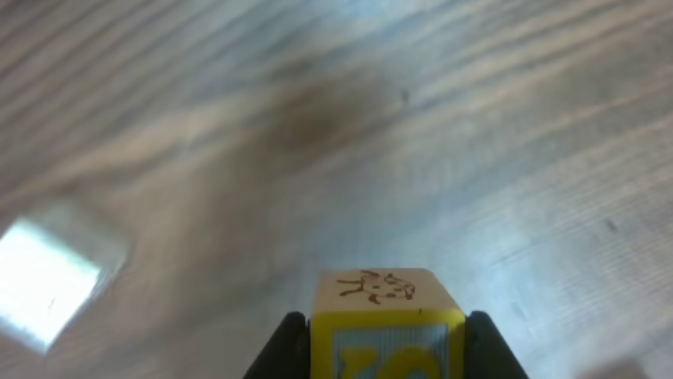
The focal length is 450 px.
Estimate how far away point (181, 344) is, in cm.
18.6
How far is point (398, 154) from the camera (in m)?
0.174
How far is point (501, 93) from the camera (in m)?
0.172
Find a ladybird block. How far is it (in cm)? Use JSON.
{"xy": [387, 315], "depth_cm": 8.1}
